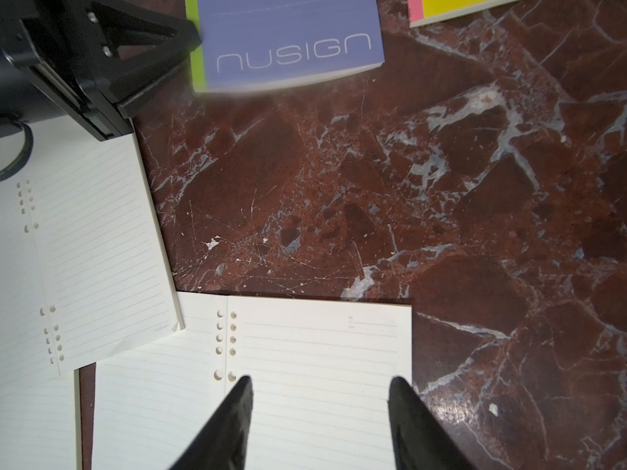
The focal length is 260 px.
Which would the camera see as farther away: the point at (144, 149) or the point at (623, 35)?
the point at (144, 149)
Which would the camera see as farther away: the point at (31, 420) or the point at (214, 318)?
the point at (31, 420)
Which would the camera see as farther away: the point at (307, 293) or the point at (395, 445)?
the point at (307, 293)
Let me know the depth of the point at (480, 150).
18.3 cm
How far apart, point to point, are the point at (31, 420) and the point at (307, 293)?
33.4 cm
